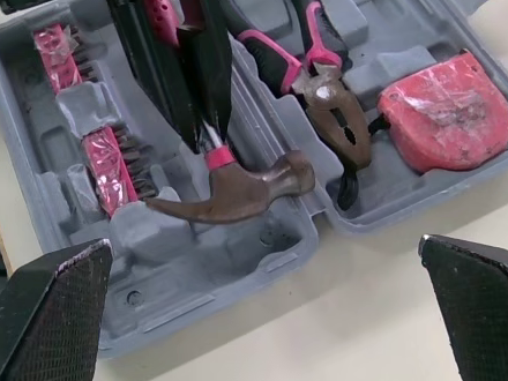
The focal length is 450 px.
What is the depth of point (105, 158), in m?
0.233
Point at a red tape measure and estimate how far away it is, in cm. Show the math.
Pixel: (446, 112)
Opposite edges: (395, 143), (501, 94)
Apparent size = √((501 − 395)² + (143 − 94)²) = 117 px
Real size ≈ 5.8 cm
Depth = focal length × real size / apparent size = 450 × 5.8 / 117 = 22.3 cm
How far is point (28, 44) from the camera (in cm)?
26.7
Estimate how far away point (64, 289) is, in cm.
7.7
